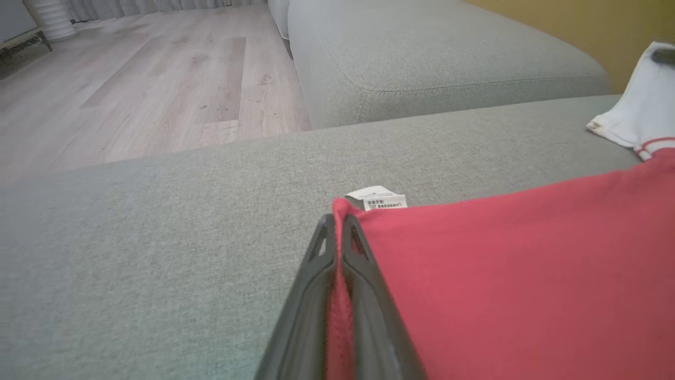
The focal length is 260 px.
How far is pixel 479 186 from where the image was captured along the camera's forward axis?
17.4cm

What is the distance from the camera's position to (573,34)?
57.1 cm

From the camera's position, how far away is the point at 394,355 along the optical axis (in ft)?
0.176

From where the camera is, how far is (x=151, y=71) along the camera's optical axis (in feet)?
4.480

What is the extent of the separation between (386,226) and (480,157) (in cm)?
11.2

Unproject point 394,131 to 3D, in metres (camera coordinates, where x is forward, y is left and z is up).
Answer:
(0.235, -0.052, 0.064)

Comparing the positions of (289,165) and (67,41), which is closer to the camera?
(289,165)

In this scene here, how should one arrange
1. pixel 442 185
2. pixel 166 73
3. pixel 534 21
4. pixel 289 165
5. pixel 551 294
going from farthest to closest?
1. pixel 166 73
2. pixel 534 21
3. pixel 289 165
4. pixel 442 185
5. pixel 551 294

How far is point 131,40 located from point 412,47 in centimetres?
232.9

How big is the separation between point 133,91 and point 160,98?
8.06 inches

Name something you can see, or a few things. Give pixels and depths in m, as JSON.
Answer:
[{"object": "wooden floor", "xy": [132, 90], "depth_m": 1.205}]

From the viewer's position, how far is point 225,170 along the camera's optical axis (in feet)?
0.660

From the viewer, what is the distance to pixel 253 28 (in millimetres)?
1947

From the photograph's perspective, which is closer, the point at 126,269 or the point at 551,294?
the point at 551,294

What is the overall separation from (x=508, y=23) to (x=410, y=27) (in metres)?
0.251

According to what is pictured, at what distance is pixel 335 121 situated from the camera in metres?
0.447

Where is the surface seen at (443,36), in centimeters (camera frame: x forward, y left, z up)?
(48.7, -20.4, 32.0)

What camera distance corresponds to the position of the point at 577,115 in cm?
25.1
